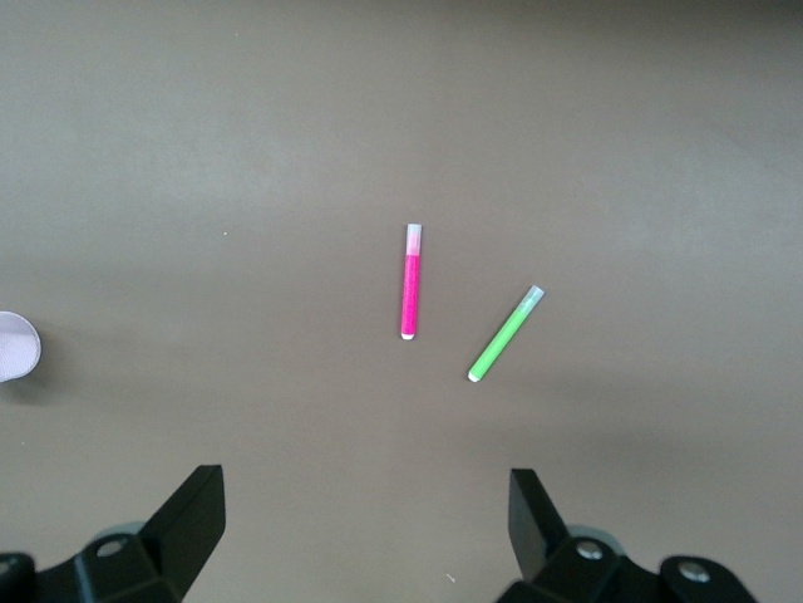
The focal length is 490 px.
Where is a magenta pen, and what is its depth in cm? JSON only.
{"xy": [412, 283], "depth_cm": 56.4}
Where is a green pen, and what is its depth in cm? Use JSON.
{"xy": [506, 334], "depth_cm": 56.6}
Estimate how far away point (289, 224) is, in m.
0.561
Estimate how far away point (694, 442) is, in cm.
58.7
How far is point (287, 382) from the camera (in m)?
0.584
